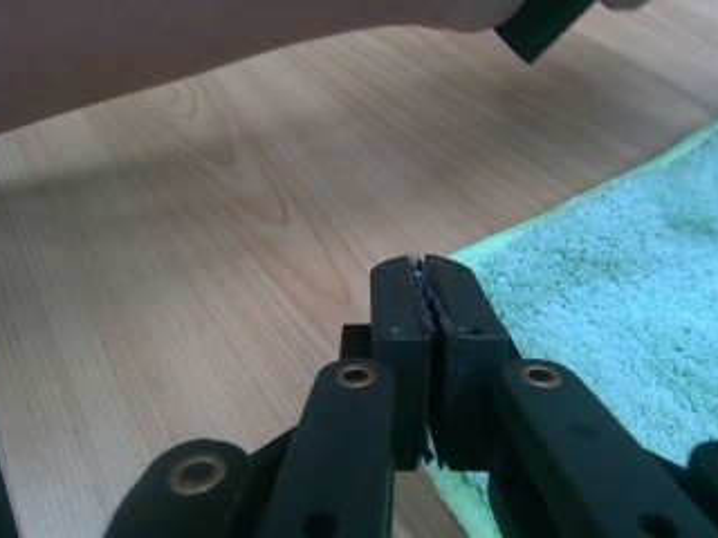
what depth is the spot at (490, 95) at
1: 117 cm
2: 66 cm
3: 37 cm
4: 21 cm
4: 21 cm
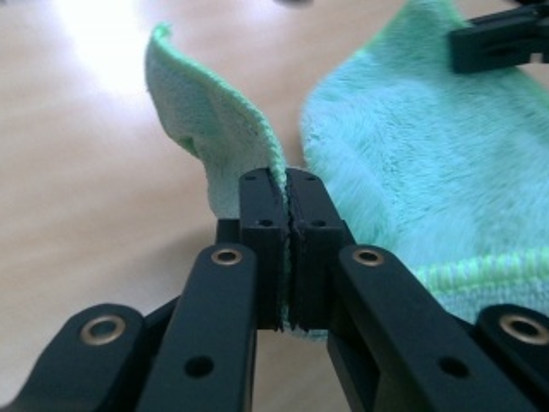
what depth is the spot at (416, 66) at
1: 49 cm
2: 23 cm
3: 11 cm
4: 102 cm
2: 23 cm
